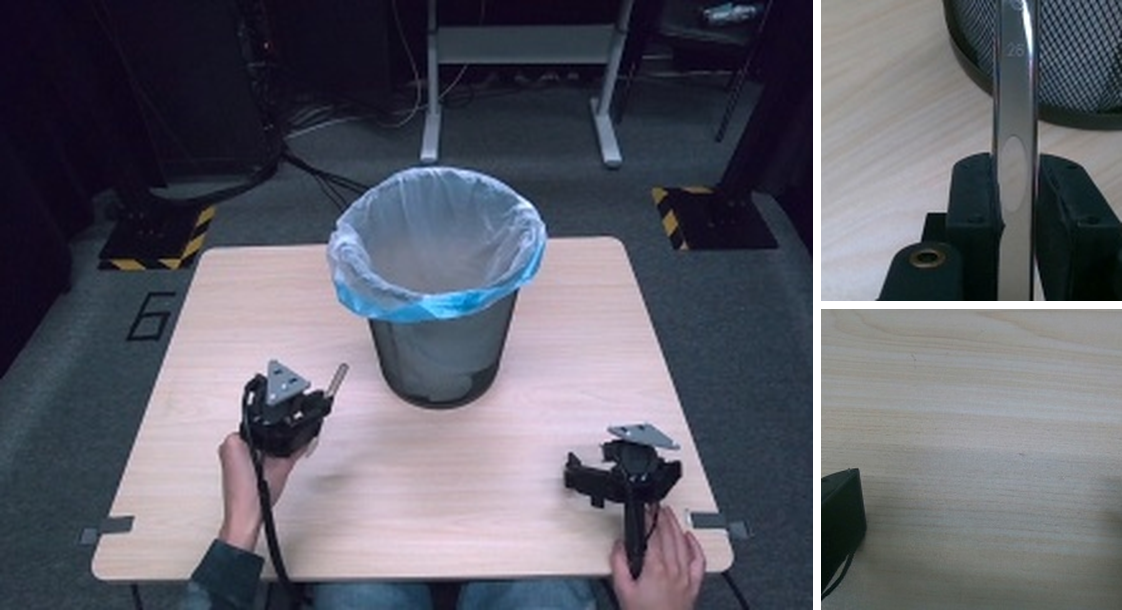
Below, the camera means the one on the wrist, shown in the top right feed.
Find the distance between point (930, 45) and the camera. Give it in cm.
28.9 centimetres.
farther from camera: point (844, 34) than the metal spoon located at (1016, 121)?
Yes
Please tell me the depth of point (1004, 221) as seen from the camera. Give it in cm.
8.8 centimetres or so.
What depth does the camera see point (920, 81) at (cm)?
The camera is 27.0 centimetres from point (920, 81).
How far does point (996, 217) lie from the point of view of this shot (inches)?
Its depth is about 3.3 inches.
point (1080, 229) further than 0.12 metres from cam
No
